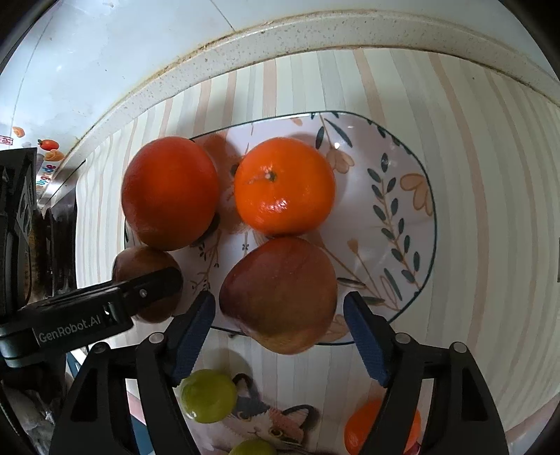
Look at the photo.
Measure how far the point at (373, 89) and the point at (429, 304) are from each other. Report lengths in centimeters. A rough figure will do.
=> They're about 19cm apart.
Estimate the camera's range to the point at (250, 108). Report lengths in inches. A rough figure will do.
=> About 7in from the camera.
